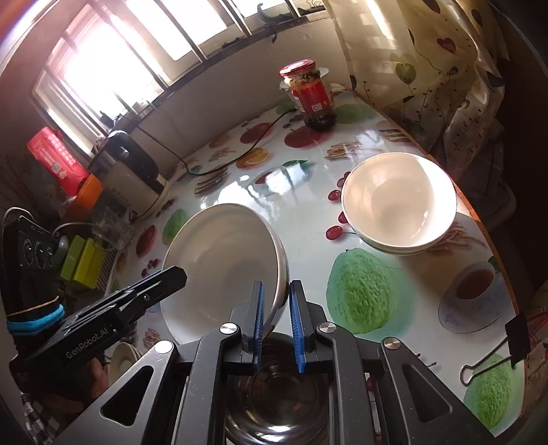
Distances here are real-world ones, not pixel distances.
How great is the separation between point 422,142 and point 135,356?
0.704 m

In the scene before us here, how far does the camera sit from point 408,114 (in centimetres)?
35.8

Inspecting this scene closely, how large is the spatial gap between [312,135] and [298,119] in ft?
0.313

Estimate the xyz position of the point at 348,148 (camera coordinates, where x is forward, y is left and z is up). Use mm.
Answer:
(305, -120, 135)

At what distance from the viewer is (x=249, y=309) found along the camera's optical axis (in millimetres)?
93

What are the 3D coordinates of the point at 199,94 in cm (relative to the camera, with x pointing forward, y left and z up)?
(48.1, 21.4, 39.5)

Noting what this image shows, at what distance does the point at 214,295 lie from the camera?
163 mm

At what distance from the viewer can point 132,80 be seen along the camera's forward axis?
0.406m

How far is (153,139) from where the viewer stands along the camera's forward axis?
55.5 centimetres

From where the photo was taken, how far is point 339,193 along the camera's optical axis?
26.8cm

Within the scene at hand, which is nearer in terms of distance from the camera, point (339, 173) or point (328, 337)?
point (328, 337)

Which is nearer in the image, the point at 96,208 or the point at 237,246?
the point at 237,246

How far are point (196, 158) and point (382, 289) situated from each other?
1.899ft

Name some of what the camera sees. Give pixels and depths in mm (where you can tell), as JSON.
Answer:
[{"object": "red-lidded jar", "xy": [312, 99], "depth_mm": 311}, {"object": "steel bowl", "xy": [274, 411], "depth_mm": 159}, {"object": "binder clip", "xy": [518, 339]}]

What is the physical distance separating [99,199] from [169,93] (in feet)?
1.412

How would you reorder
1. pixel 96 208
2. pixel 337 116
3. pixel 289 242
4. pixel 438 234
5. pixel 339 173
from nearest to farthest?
pixel 438 234
pixel 289 242
pixel 339 173
pixel 337 116
pixel 96 208

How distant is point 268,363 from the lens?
191 mm

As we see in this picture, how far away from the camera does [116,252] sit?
543mm
